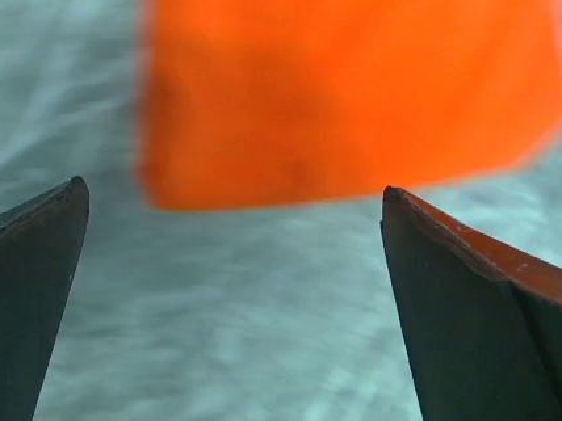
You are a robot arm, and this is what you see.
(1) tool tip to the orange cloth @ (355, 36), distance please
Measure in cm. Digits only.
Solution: 11.3
